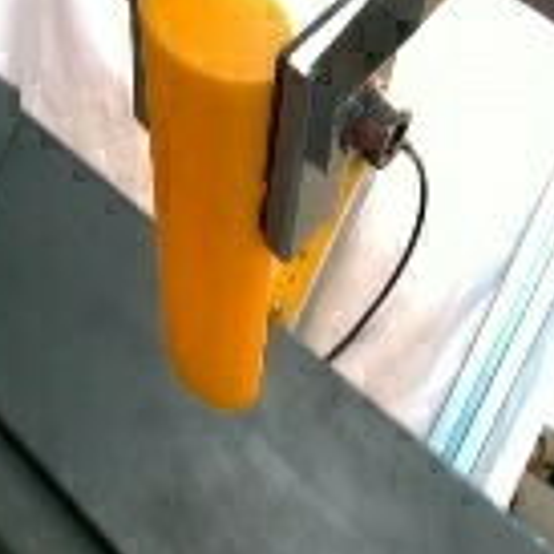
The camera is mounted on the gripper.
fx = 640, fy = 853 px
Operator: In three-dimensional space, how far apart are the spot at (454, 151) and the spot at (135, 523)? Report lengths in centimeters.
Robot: 38.0
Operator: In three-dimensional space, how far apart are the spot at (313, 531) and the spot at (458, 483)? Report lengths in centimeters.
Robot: 11.7
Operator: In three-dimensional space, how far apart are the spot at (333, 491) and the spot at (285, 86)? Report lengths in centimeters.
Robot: 37.6
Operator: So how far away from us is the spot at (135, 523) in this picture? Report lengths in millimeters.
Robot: 420
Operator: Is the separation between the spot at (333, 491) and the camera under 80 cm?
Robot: yep
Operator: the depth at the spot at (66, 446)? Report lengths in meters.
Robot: 0.441
